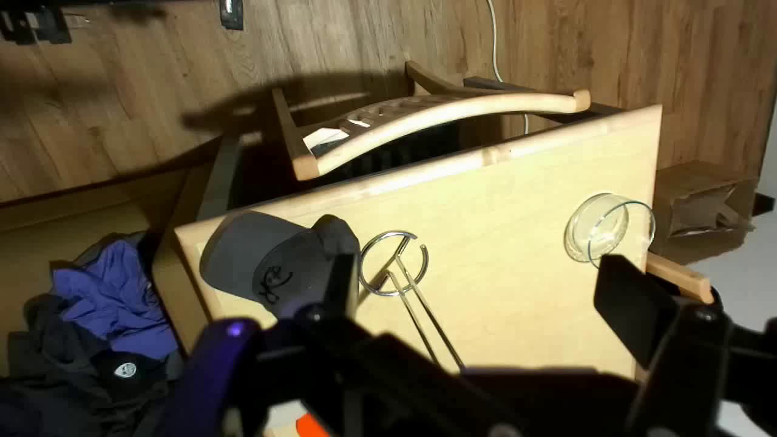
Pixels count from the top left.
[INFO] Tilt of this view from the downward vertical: 28 degrees
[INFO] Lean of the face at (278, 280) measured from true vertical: 64 degrees
